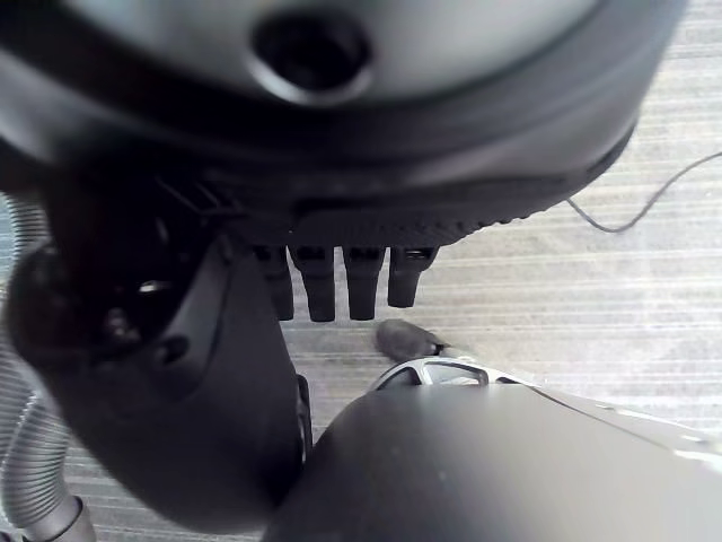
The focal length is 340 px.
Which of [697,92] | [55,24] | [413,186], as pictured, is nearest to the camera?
[55,24]

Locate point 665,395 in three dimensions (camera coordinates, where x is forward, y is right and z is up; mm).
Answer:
(485, 440, -163)

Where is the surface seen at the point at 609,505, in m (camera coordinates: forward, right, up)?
(0.062, 0.046, -0.041)

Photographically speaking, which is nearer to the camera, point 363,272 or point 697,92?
point 363,272

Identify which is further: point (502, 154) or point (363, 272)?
point (363, 272)

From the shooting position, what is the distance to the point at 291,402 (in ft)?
0.253

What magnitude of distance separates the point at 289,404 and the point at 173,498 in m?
0.026

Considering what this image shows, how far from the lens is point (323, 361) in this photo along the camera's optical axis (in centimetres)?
53.9

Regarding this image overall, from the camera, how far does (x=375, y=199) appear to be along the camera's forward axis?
6.6cm

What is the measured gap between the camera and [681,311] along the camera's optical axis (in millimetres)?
486

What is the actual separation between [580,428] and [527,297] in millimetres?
449

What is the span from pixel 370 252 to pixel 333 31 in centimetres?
10.3

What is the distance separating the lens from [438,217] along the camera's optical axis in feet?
0.245

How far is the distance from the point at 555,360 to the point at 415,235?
51.8 cm

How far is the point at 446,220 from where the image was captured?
0.251 ft

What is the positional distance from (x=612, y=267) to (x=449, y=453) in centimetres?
55.2

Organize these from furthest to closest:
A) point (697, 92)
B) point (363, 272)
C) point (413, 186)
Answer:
point (697, 92)
point (363, 272)
point (413, 186)

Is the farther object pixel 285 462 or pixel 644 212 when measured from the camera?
pixel 644 212

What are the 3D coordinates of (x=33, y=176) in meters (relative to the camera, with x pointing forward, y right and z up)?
(0.051, -0.050, 0.016)

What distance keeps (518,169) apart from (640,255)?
1.875 feet

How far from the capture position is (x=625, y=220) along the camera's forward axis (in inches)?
19.55

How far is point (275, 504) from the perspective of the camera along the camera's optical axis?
0.234 ft

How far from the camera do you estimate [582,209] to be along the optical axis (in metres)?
0.504
